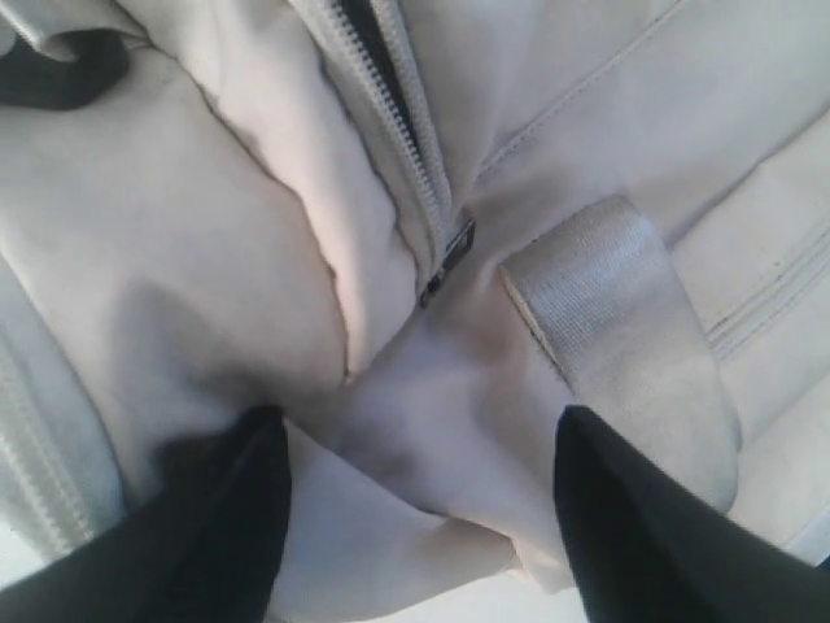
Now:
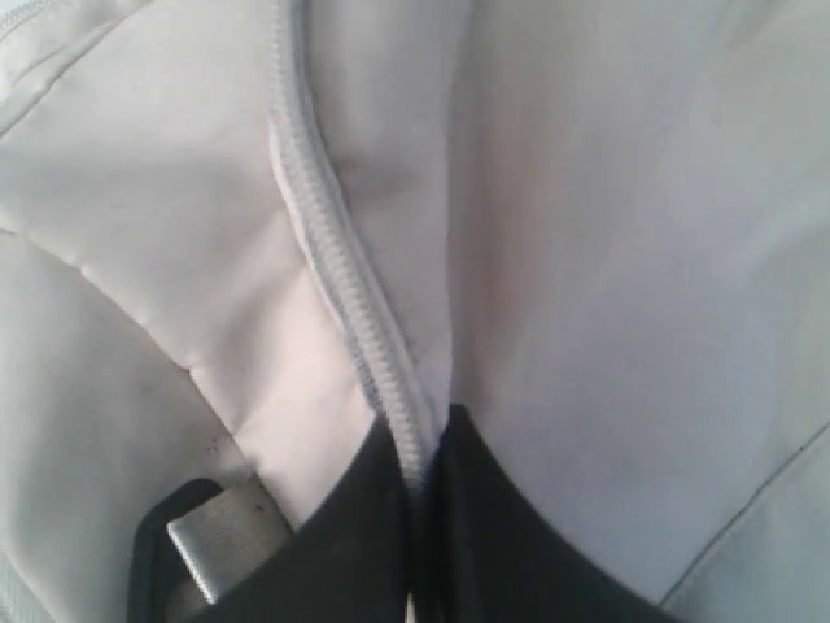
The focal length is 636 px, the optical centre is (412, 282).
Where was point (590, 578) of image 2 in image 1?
on the gripper
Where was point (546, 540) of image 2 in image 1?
on the gripper
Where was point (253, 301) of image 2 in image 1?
out of view
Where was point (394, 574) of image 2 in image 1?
on the gripper
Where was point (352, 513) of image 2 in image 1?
on the gripper
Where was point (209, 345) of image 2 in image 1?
out of view
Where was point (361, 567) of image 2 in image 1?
on the gripper
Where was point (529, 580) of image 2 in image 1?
on the gripper
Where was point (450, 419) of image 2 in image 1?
on the gripper
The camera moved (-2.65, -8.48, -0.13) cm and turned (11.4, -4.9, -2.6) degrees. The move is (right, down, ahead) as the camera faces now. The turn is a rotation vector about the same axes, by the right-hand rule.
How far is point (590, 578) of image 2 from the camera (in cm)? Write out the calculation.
In image 1: it moves with the camera, so can't triangulate
Depth ≈ 6.7 cm
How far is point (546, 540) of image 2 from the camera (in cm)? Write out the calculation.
In image 1: it moves with the camera, so can't triangulate
Depth ≈ 7.5 cm
